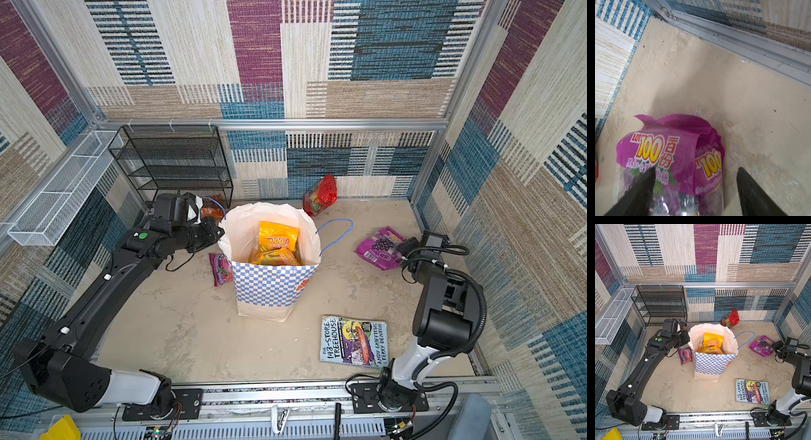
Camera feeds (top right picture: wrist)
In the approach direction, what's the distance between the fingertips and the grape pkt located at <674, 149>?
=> 23 mm
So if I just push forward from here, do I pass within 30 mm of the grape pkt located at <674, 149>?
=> yes
